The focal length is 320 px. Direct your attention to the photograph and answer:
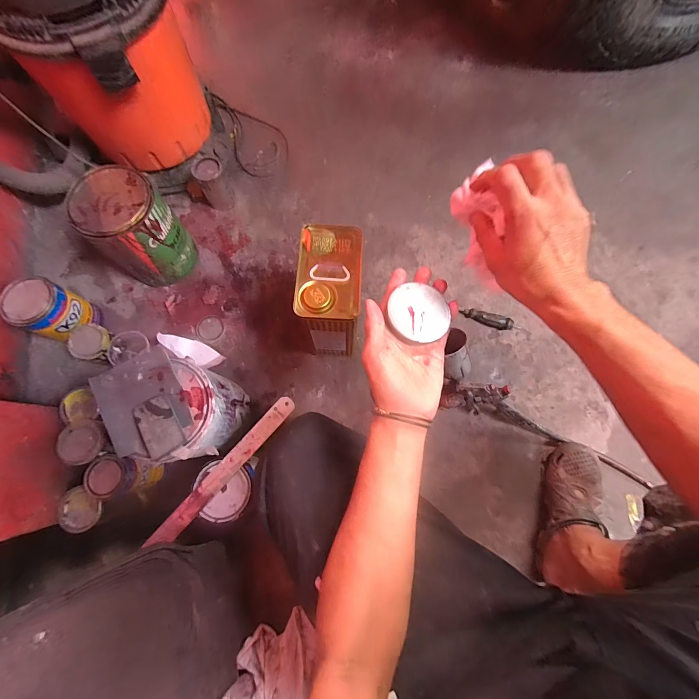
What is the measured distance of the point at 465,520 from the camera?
657 mm

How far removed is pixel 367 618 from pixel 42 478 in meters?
0.599

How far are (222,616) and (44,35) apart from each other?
1026 mm

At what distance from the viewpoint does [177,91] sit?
0.714m

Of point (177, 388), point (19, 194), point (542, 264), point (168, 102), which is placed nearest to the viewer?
point (542, 264)

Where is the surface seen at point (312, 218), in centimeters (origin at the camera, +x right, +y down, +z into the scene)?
(-9.8, -34.6, 85.0)

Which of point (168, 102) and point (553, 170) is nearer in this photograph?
point (553, 170)

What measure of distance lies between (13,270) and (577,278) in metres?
1.078

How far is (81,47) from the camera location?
0.540m

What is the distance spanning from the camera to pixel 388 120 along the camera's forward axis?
942 mm

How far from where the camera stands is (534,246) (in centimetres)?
29.7

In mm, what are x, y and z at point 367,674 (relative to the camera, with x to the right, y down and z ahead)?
(15, 274, 270)

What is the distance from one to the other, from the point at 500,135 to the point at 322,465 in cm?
100.8

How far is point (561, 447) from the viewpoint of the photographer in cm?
65.3

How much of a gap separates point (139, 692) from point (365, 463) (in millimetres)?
514

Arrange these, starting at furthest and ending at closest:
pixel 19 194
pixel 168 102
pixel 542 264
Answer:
pixel 19 194 → pixel 168 102 → pixel 542 264

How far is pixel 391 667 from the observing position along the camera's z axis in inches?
11.55

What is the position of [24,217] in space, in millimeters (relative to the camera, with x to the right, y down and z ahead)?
(-799, -324, 792)

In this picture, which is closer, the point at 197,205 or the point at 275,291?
the point at 275,291

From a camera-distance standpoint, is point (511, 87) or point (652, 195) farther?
point (511, 87)

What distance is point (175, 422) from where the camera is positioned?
0.486 meters

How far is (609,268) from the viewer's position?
80.0 centimetres

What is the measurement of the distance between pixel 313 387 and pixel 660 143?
1.132 meters
